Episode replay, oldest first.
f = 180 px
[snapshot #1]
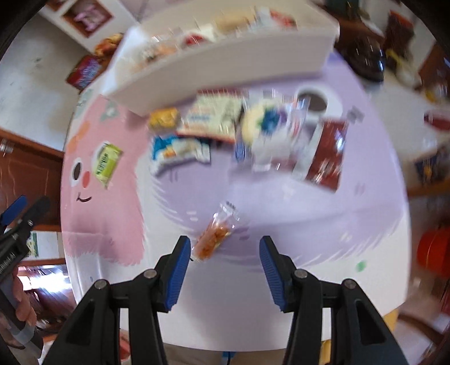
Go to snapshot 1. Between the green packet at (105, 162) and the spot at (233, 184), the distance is 8 inches.
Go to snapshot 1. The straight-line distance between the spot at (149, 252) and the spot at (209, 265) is 3 inches.
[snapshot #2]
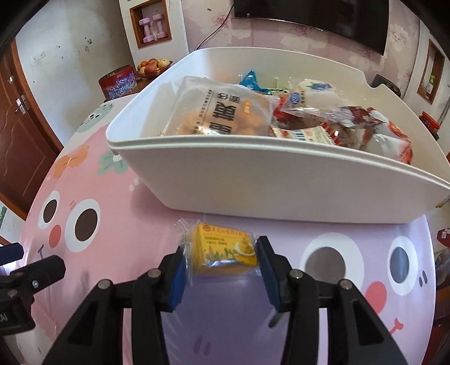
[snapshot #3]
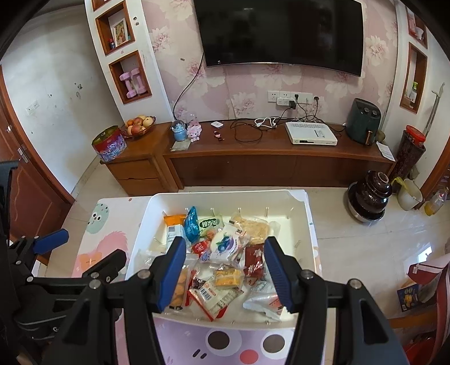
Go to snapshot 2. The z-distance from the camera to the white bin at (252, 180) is 4 inches.
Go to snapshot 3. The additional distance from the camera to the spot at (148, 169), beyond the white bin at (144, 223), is 30 inches.
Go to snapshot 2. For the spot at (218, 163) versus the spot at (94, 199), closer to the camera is the spot at (218, 163).
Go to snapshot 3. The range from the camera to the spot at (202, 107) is 50 inches.
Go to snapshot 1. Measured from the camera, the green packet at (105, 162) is 9 inches away.
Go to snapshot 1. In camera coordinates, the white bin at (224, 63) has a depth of 7 inches.
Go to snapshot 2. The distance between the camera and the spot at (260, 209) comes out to 5 inches.
